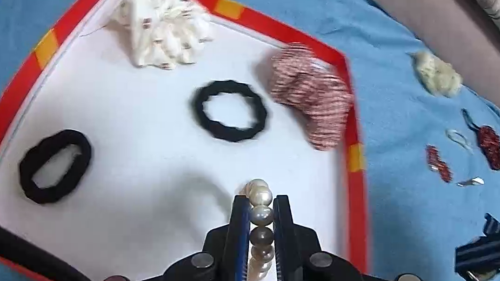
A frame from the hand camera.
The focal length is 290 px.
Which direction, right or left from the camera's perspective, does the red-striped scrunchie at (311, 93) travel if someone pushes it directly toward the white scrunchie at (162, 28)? Left.
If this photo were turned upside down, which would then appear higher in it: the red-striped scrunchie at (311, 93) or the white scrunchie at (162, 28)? The red-striped scrunchie.
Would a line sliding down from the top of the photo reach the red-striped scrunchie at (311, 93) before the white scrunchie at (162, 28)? No.
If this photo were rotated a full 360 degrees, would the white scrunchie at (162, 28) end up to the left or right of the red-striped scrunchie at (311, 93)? Left.
